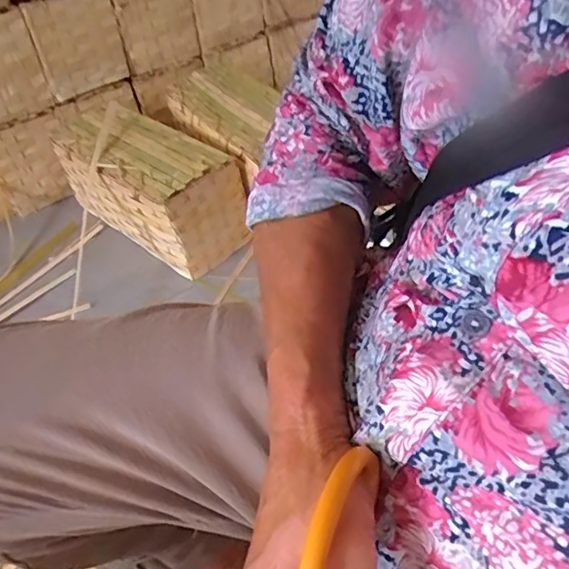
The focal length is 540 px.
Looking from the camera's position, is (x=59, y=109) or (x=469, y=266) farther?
(x=59, y=109)

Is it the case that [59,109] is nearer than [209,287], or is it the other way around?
[209,287]

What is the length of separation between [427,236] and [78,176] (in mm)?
1002

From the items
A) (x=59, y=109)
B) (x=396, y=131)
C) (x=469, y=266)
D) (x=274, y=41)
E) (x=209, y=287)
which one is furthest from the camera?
(x=274, y=41)

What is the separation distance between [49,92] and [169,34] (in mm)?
292

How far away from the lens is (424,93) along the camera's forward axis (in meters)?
0.259

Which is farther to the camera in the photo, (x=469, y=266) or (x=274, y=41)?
(x=274, y=41)

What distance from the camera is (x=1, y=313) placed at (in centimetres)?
108.5

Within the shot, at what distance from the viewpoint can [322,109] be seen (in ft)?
1.058

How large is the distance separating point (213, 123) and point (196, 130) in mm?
91

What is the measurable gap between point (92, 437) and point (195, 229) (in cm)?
72.8

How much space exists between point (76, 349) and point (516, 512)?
0.821 ft

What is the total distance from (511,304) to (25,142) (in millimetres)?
1230

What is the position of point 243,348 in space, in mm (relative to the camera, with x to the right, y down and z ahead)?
(-25, 40, 339)

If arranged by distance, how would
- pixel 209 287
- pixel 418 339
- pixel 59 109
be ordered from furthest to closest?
pixel 59 109, pixel 209 287, pixel 418 339

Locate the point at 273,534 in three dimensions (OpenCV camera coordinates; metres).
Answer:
(-0.005, 0.112, 0.242)

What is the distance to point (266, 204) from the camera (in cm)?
32.9

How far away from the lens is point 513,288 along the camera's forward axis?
0.195 meters

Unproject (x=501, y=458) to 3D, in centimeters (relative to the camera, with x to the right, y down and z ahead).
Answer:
(8.2, 6.6, 20.6)

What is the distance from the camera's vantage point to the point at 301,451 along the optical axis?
257 millimetres

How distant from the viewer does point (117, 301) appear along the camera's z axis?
1.084 meters

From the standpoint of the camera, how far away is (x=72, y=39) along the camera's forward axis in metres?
1.120

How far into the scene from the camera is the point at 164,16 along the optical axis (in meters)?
1.195
